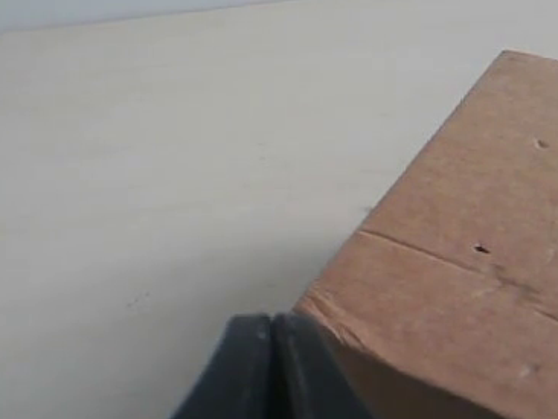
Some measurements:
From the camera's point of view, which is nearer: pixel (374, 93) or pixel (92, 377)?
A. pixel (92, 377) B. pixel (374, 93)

A

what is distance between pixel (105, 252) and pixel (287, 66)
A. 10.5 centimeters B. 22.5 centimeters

B

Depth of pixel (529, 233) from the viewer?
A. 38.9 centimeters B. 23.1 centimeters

B

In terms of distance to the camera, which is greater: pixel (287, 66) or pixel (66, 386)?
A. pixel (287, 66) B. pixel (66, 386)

A

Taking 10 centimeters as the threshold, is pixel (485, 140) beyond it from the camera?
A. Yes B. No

A

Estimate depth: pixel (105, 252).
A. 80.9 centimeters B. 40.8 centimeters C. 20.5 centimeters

B

